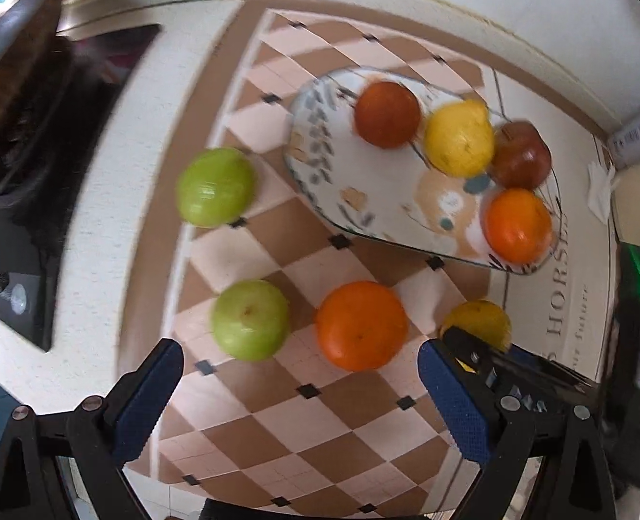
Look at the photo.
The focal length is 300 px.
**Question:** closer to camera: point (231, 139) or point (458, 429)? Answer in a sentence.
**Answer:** Point (458, 429) is closer to the camera.

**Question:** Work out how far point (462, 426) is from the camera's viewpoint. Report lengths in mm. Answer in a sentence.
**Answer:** I'd estimate 72 millimetres.

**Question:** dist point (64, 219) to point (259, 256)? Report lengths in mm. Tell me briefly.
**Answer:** ~208 millimetres

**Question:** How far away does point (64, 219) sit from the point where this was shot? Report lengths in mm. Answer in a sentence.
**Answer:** Point (64, 219) sits about 207 millimetres away.

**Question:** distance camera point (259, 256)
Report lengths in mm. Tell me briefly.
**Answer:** Estimated at 224 millimetres.

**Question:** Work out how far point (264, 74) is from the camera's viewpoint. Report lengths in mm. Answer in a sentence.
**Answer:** I'd say 243 millimetres.

